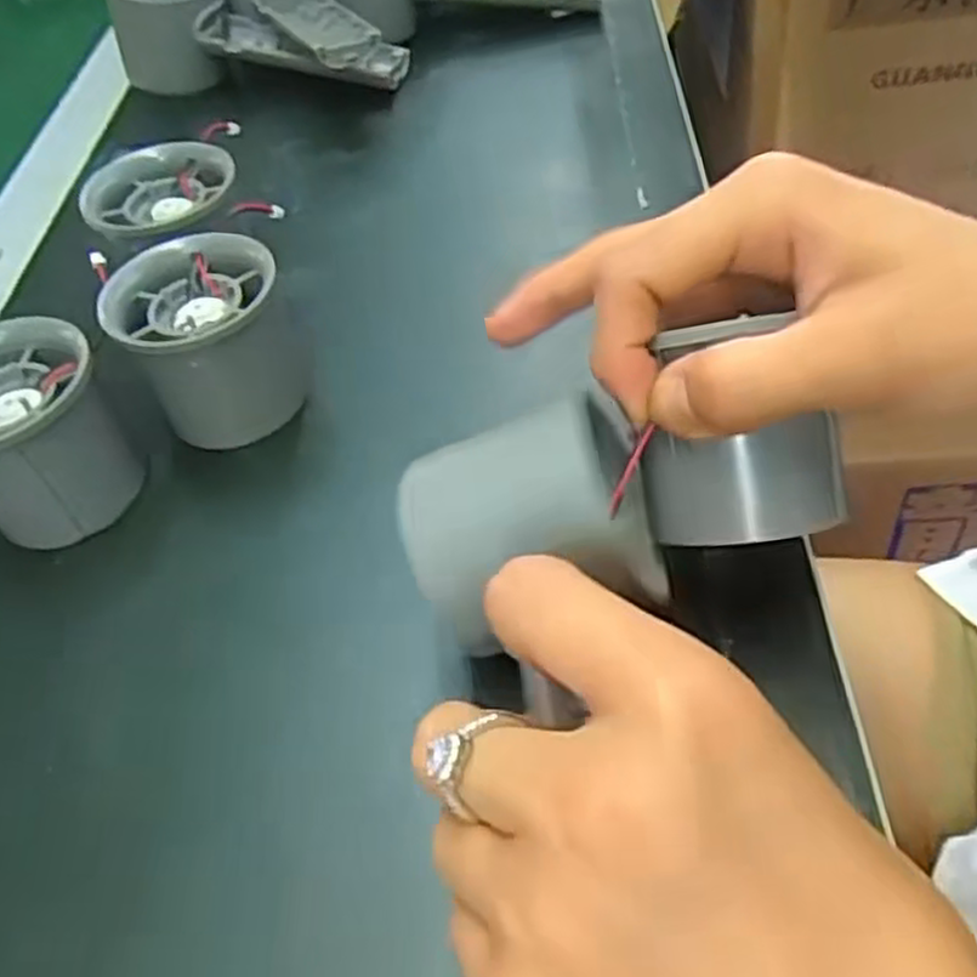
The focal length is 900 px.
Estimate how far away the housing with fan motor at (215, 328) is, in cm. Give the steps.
Endpoints: (170, 241), (237, 449)
Physical span ~ 7.5 cm
Span in the image = sqrt((237 - 170)**2 + (449 - 241)**2) = 219 px
Distance = focal length * physical span / span in the image = 900 * 7.5 / 219 = 30.8 cm
